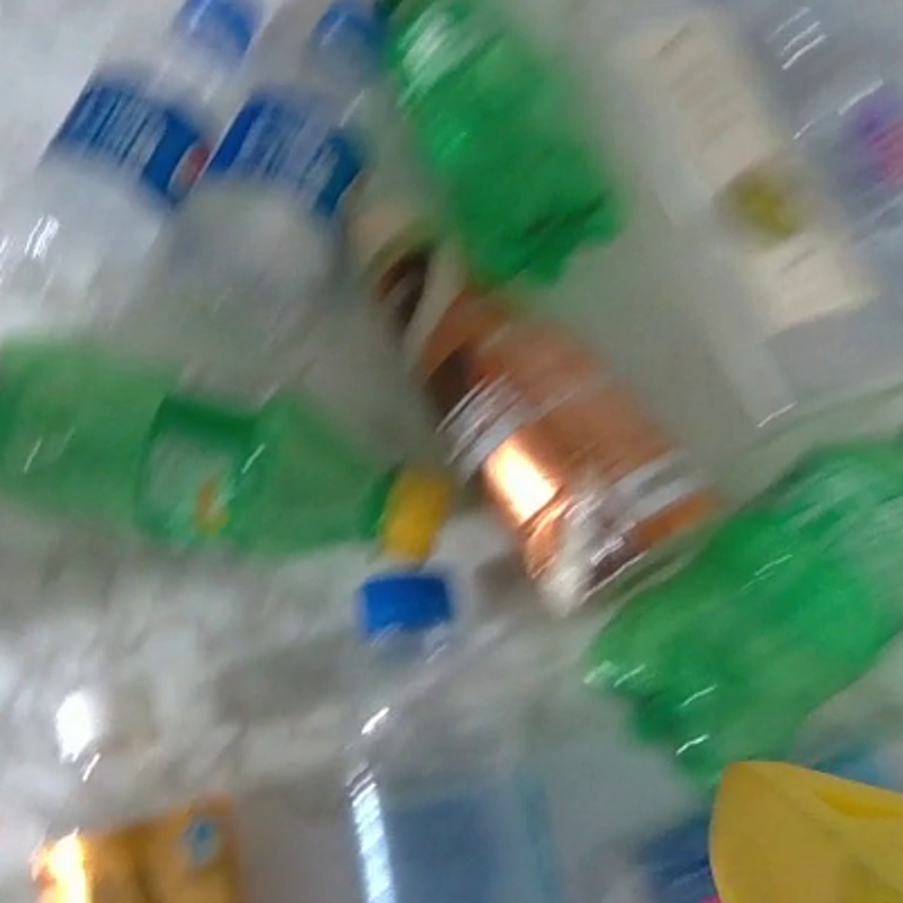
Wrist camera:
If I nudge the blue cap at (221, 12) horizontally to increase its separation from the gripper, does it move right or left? Left
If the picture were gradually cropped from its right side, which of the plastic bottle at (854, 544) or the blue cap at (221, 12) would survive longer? The blue cap
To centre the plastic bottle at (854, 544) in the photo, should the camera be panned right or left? Right
